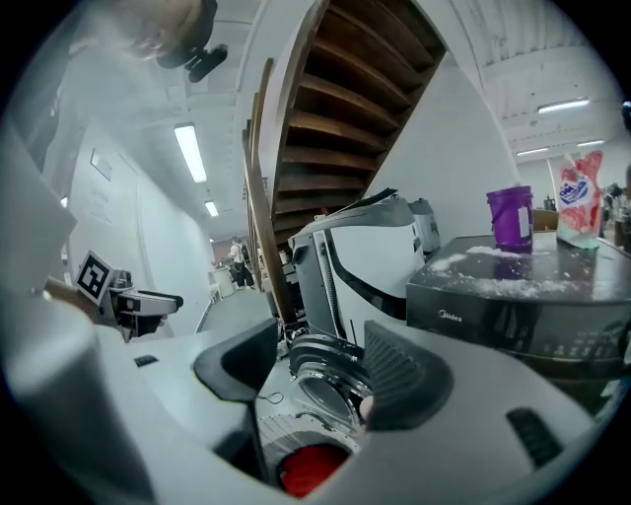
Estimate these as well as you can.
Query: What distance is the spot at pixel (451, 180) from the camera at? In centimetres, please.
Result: 101.0 centimetres
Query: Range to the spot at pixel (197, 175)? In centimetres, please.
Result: 159.4 centimetres
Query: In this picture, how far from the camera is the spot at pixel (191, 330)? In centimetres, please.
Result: 152.3 centimetres
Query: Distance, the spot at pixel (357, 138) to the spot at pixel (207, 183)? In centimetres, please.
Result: 297.3 centimetres
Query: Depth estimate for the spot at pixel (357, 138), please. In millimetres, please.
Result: 1140 millimetres
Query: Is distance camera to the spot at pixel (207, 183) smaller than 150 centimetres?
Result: no
